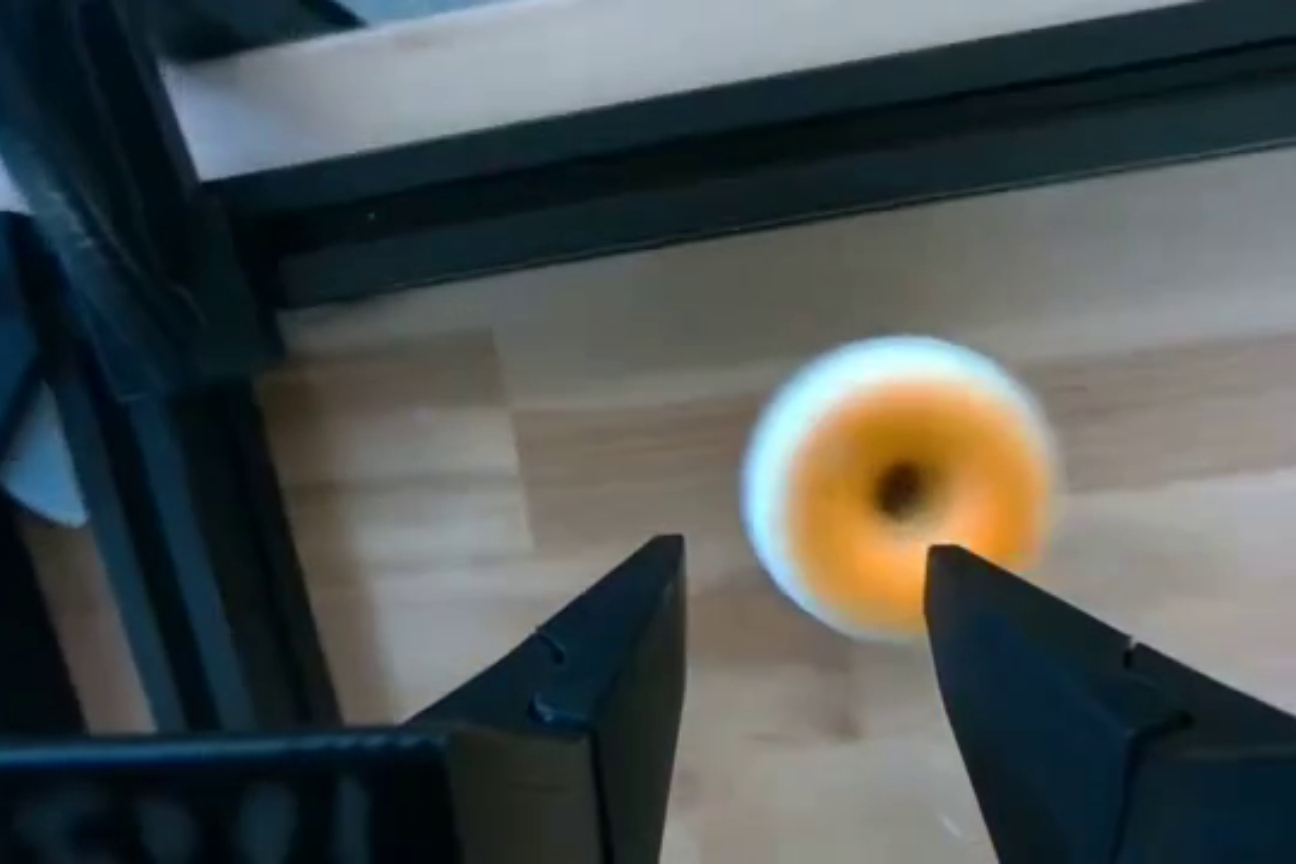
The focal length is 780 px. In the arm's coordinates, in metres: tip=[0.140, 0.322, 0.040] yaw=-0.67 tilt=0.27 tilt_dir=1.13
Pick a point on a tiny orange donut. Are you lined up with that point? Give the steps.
Tiny orange donut: at (901, 490)
Spot straight below the gripper: (812, 525)
Offset right in the image ≈ 0.016 m
Offset up in the image ≈ 0.007 m
Image right, in the arm's axes = (cos(yaw), sin(yaw)) = (cos(-0.67), sin(-0.67)) = (0.784, -0.621)
Image up, in the arm's axes = (-sin(yaw), cos(yaw)) = (0.621, 0.784)
Move = offset right · image right + offset up · image up = 0.016 · (0.784, -0.621) + 0.007 · (0.621, 0.784) = (0.017, -0.004) m
Goal = tip + move = (0.140, 0.322) + (0.017, -0.004) = (0.157, 0.318) m
Length of the move = √(0.017² + (-0.004)²) = 0.017 m
Lined up (within 0.02 m)? 0.017 < 0.02, so yes
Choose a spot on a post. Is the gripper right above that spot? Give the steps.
Post: at (116, 406)
Spot straight below the gripper: (812, 525)
Offset right in the image ≈ -0.140 m
Offset up in the image ≈ 0.023 m
Image right, in the arm's axes = (cos(yaw), sin(yaw)) = (cos(-0.67), sin(-0.67)) = (0.784, -0.621)
Image up, in the arm's axes = (-sin(yaw), cos(yaw)) = (0.621, 0.784)
Move = offset right · image right + offset up · image up = -0.140 · (0.784, -0.621) + 0.023 · (0.621, 0.784) = (-0.095, 0.105) m
Goal = tip + move = (0.140, 0.322) + (-0.095, 0.105) = (0.045, 0.427) m
Length of the move = √((-0.095)² + 0.105²) = 0.142 m
Lined up (within 0.02 m)? 0.142 ≥ 0.02, so no
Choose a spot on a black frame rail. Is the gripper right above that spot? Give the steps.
Black frame rail: at (694, 193)
Spot straight below the gripper: (812, 525)
Offset right in the image ≈ -0.023 m
Offset up in the image ≈ 0.065 m
Image right, in the arm's axes = (cos(yaw), sin(yaw)) = (cos(-0.67), sin(-0.67)) = (0.784, -0.621)
Image up, in the arm's axes = (-sin(yaw), cos(yaw)) = (0.621, 0.784)
Move = offset right · image right + offset up · image up = -0.023 · (0.784, -0.621) + 0.065 · (0.621, 0.784) = (0.022, 0.065) m
Goal = tip + move = (0.140, 0.322) + (0.022, 0.065) = (0.162, 0.387) m
Length of the move = √(0.022² + 0.065²) = 0.069 m
Lined up (within 0.02 m)? 0.069 ≥ 0.02, so no
